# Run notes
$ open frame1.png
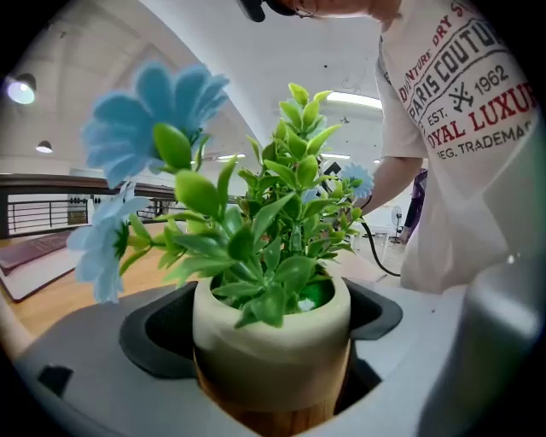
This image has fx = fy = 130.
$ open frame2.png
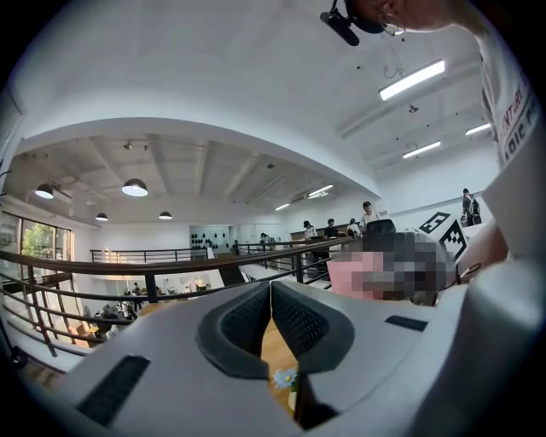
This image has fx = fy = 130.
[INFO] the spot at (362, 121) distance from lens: 7 ft
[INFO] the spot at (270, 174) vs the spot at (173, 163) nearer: The spot at (173, 163)
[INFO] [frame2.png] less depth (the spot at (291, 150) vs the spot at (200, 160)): The spot at (291, 150)
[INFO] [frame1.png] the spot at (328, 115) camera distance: 8 ft
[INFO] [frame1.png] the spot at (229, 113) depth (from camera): 5 ft
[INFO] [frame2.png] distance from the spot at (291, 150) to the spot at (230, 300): 5 ft
